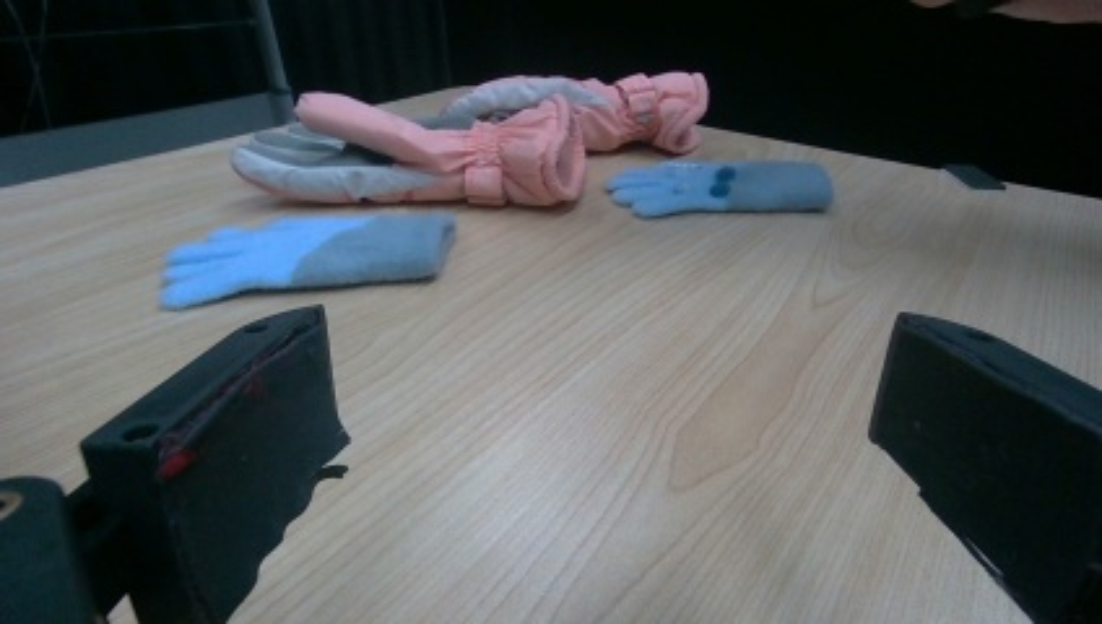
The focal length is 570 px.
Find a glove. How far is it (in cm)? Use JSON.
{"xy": [307, 253], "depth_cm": 26.9}
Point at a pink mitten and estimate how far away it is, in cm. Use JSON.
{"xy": [510, 162], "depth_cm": 31.8}
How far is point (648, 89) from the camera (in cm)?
41.3
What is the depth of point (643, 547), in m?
0.149
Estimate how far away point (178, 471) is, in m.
0.060
